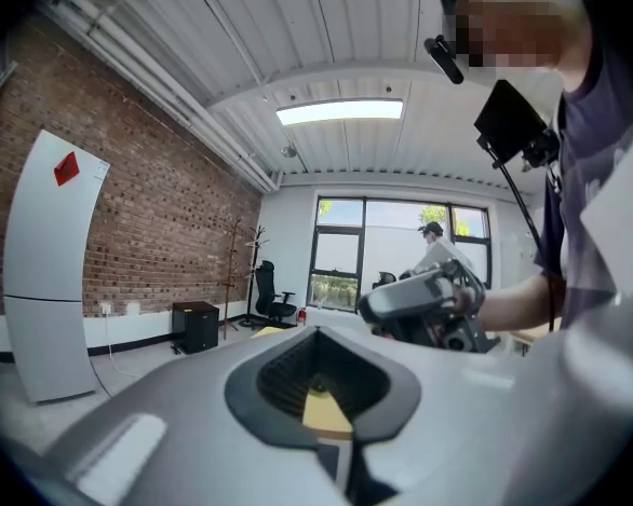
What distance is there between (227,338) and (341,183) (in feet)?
10.051

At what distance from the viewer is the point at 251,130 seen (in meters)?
1.834

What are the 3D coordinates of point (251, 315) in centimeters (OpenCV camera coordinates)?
(-123.5, 120.3, 286.4)

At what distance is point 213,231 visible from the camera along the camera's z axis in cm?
210.0

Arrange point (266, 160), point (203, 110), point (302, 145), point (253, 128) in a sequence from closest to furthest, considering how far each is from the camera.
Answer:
point (203, 110) → point (253, 128) → point (302, 145) → point (266, 160)

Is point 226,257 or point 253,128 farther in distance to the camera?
point 226,257

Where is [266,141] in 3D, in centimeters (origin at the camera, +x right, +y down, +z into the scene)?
(-76.1, -169.0, 209.2)

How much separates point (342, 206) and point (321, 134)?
142.2cm

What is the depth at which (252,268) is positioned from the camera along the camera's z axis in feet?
9.157

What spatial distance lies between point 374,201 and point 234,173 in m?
2.550

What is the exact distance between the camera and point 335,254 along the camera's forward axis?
9.730ft

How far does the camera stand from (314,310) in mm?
2734

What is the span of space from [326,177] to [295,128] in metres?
1.087

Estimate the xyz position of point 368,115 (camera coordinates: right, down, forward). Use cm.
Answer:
(48.5, -124.5, 116.3)

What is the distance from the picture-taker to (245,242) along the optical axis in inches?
111.51

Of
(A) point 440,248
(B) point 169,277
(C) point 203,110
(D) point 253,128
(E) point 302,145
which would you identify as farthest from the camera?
(E) point 302,145

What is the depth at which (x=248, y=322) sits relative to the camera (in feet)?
8.592

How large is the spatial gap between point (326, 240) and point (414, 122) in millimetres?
2293

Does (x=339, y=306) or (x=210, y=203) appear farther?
(x=339, y=306)

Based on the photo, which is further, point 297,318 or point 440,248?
point 297,318

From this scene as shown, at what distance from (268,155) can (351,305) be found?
2.995m

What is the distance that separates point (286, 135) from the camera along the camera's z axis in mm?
1948

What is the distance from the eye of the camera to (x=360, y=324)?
247.3 cm
